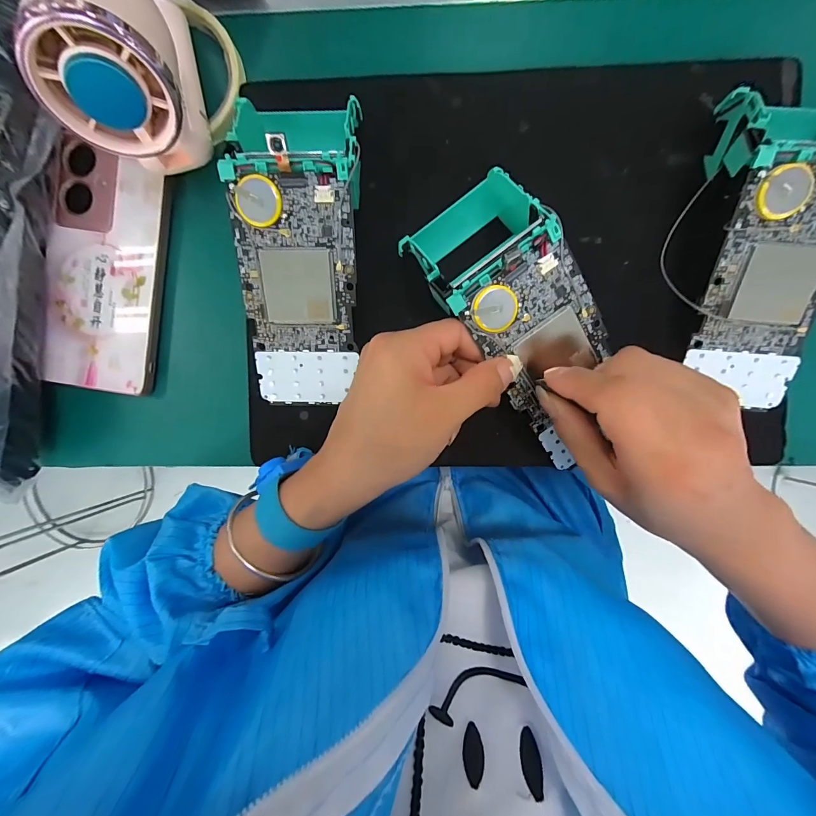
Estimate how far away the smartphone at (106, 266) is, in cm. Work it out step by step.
Edge pixels: (113, 154), (89, 389)
Actual size across the line of sight ~ 15.6 cm
Size in the image = sqrt((113 - 89)**2 + (389 - 154)**2) = 236 px
Focal length ~ 360 px
Distance from the camera = focal length * actual size / size in the image = 360 * 15.6 / 236 = 23.8 cm
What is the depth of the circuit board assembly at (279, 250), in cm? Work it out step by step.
Edge pixels: (289, 111), (289, 405)
Actual size across the line of sight ~ 17.9 cm
Size in the image = 405 - 111 = 294 px
Distance from the camera = focal length * actual size / size in the image = 360 * 17.9 / 294 = 21.9 cm
